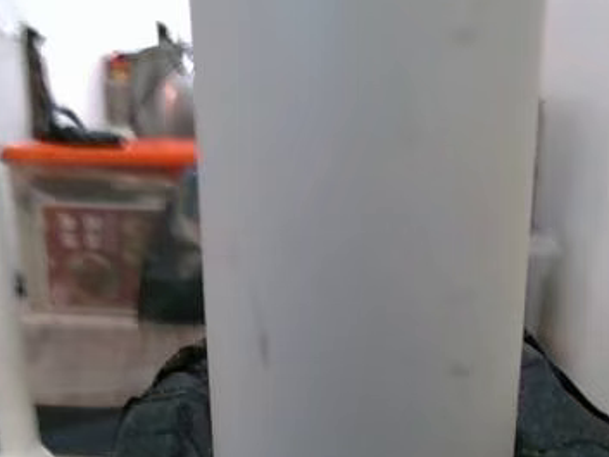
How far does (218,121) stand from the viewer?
6.0 cm

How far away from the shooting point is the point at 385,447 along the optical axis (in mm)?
57

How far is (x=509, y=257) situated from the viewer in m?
0.061

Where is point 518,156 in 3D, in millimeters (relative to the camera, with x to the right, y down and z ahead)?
(18, -6, 60)

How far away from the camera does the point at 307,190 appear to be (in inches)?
2.21

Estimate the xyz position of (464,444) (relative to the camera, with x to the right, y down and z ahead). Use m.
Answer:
(0.014, 0.019, 0.060)

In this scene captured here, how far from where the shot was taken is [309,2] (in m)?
0.055

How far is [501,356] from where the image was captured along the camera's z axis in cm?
6.1

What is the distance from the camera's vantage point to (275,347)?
0.058 m

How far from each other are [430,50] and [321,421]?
0.031 meters

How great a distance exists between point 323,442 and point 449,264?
0.059 feet

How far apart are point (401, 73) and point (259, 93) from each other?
0.011 metres

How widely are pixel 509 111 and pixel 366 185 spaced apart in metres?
0.014

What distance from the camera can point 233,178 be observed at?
5.9 cm

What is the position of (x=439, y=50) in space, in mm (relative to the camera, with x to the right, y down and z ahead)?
(10, -14, 56)

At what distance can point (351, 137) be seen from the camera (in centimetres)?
5.5

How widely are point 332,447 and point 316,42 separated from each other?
0.107 ft
